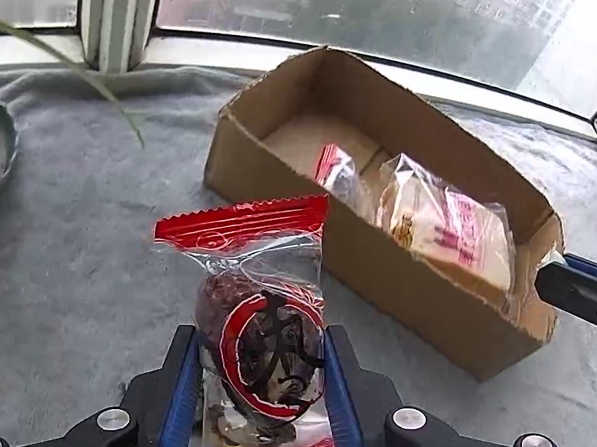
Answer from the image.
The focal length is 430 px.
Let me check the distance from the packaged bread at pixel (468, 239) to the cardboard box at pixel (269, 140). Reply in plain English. approx 0.170 m
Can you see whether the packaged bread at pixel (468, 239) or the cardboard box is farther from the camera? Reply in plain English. The cardboard box.
